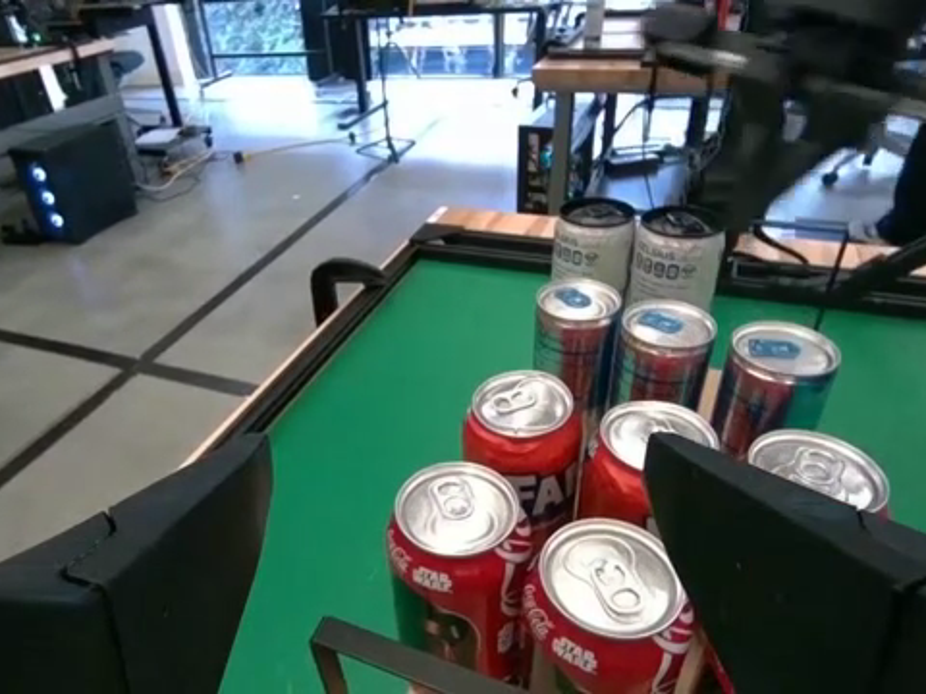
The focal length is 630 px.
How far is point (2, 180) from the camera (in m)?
3.94
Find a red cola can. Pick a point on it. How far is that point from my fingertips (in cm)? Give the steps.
Where the fingertips would meet: at (457, 462), depth: about 11.0 cm
Red cola can: at (523, 425), depth: about 31.7 cm
Forward = object depth - fingertip depth = 31.7 - 11.0 = 20.7 cm
Right of the fingertips: about 5.3 cm
Down from the fingertips: about 1.7 cm
Distance = sqrt(forward^2 + right^2 + down^2) = sqrt(20.7^2 + 5.3^2 + 1.7^2) = 21.4 cm
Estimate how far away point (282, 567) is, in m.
0.47
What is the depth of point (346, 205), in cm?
354.8
